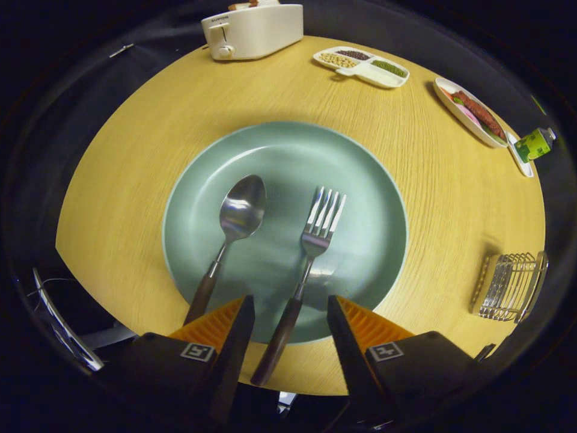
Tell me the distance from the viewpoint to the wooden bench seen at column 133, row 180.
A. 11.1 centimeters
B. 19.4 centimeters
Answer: B.
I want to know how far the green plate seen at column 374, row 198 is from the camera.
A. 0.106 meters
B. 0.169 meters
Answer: B.
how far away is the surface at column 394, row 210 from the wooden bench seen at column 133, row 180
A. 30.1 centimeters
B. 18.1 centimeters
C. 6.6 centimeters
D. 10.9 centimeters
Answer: A.
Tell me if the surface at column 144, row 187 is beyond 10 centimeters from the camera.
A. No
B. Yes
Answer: B.
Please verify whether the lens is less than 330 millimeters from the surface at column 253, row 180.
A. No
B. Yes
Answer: B.
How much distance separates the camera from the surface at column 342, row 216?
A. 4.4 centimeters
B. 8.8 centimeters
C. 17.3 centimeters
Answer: C.
